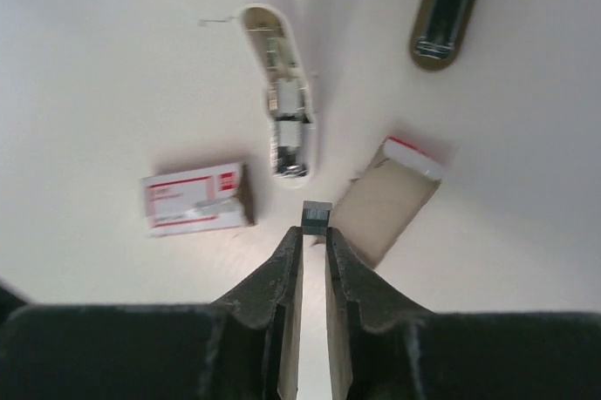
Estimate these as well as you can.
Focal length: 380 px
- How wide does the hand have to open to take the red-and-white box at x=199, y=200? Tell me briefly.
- Looks like 3.7 cm.
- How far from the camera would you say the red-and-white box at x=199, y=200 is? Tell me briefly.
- 22.3 cm from the camera.
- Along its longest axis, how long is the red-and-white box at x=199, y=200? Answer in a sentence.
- It's about 6.6 cm long.
